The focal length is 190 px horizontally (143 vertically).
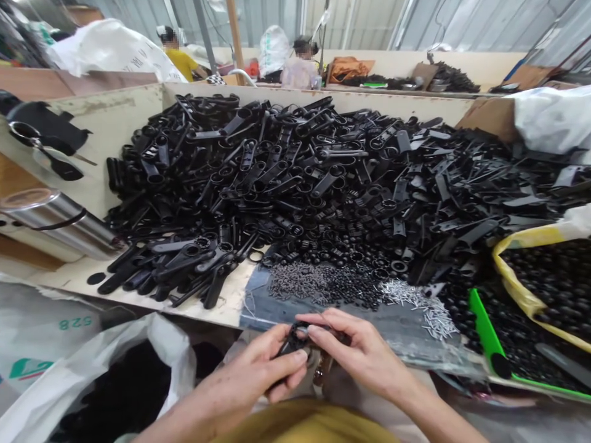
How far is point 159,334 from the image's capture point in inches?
16.52

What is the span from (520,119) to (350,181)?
1.305ft

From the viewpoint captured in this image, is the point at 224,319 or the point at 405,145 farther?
the point at 405,145

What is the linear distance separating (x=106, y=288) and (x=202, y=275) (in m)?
0.169

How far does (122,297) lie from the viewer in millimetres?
321

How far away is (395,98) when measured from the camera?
44.9 centimetres

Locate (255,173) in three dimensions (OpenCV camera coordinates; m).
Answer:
(-0.080, -0.127, 0.380)

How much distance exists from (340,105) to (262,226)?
423 mm

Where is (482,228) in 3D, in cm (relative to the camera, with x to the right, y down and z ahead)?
(31.9, 1.4, 35.4)

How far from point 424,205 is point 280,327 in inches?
15.58

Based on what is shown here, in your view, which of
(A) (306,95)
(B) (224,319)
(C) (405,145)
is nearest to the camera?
(B) (224,319)

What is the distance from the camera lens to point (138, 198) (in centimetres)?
42.7

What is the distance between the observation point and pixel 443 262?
1.237ft

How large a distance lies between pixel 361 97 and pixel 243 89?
28.1cm

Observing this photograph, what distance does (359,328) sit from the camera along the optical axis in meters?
0.246

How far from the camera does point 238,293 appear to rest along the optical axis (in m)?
0.345

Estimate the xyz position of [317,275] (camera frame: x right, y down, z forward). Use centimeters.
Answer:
(4.1, 13.6, 37.3)

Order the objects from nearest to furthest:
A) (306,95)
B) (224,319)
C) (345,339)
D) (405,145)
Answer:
(345,339)
(224,319)
(405,145)
(306,95)

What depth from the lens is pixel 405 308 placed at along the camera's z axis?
0.347m

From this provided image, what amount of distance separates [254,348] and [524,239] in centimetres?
46.5

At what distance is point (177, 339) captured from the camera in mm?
407

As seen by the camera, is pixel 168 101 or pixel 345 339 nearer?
pixel 345 339

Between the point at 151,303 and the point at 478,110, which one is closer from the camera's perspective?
the point at 151,303
